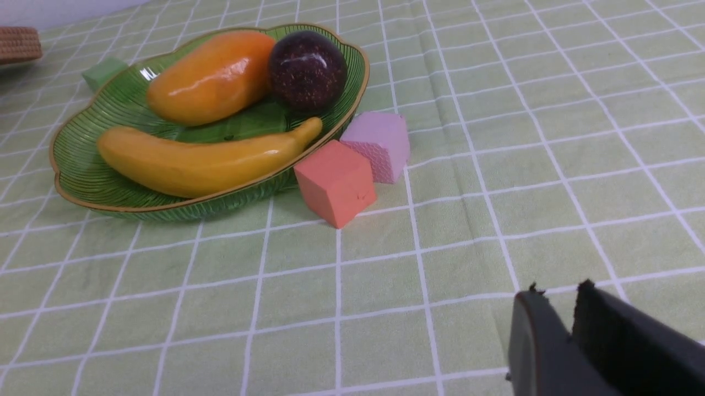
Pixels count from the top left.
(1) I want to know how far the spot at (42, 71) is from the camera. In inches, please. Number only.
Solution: 24.0
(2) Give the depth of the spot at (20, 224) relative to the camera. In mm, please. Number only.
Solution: 386
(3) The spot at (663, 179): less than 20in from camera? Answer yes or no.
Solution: Yes
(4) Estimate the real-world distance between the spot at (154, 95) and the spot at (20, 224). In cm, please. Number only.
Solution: 14.3
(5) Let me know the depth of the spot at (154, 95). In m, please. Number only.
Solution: 0.394
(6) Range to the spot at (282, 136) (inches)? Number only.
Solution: 13.8
